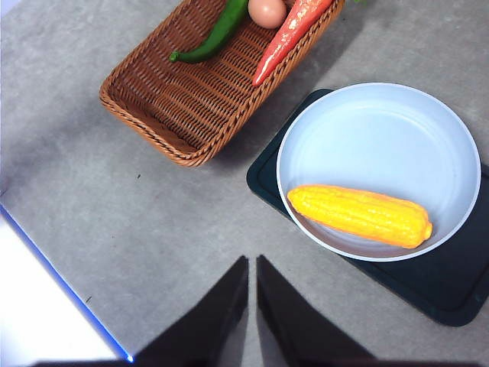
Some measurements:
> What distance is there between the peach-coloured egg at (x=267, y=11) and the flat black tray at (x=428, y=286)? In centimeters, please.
37 cm
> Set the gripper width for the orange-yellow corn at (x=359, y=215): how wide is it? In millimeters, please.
44 mm
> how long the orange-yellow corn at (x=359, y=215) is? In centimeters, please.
14 cm
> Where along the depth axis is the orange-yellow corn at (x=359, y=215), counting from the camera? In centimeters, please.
33 cm
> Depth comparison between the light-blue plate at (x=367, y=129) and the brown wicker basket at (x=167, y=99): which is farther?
the brown wicker basket
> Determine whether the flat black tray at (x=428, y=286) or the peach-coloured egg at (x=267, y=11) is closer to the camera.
the flat black tray
